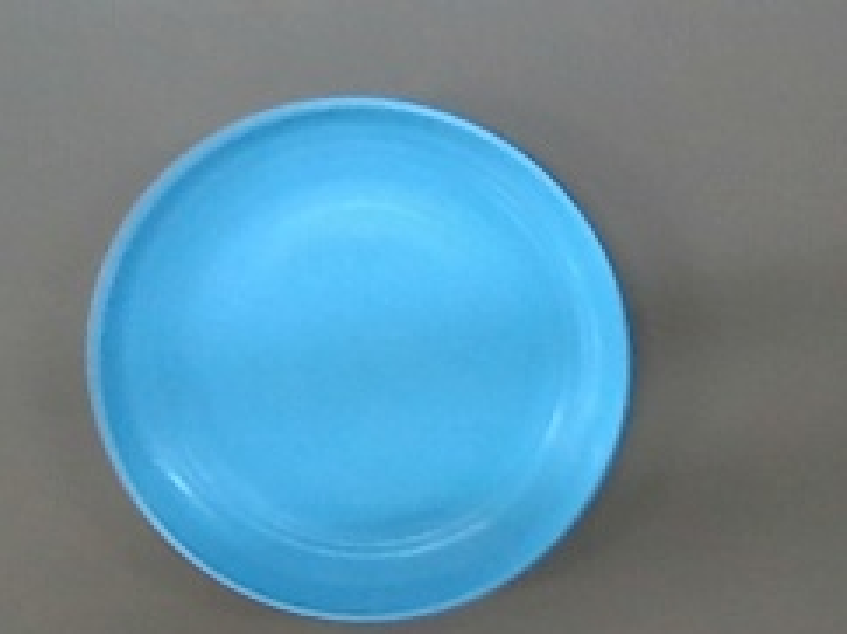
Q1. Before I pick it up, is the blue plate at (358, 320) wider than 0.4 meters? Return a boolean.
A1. false

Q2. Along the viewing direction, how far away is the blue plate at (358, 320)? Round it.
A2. 51 centimeters

